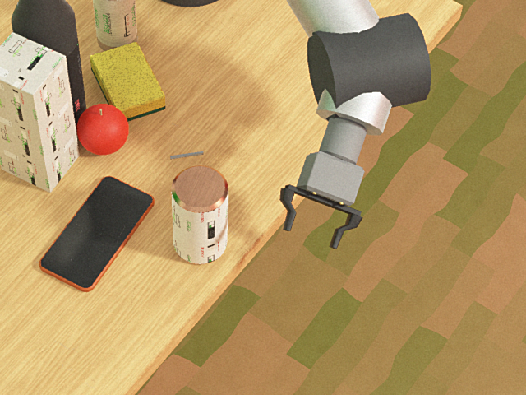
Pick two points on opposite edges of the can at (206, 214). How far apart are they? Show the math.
Actual span ≈ 6.3 cm
Opposite edges: (173, 214), (227, 214)
Span in pixels = 227 − 173 = 54 px
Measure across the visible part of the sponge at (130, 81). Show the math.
Actual span ≈ 7.1 cm
Opposite edges: (104, 94), (151, 71)
Span in pixels = √((151 − 104)² + (94 − 71)²) = 52 px
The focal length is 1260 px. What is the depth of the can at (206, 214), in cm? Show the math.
Depth = focal length × actual span / span in pixels = 1260 × 6.3 / 54 = 147.0 cm
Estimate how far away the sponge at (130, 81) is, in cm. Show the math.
Depth = focal length × actual span / span in pixels = 1260 × 7.1 / 52 = 172.0 cm
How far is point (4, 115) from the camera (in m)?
1.497
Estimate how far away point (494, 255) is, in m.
2.447
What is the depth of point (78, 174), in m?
1.608
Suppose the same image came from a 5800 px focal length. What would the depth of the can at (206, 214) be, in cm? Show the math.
Depth = focal length × actual span / span in pixels = 5800 × 6.3 / 54 = 676.7 cm
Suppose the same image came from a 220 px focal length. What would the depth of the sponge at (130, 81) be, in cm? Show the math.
Depth = focal length × actual span / span in pixels = 220 × 7.1 / 52 = 30.0 cm
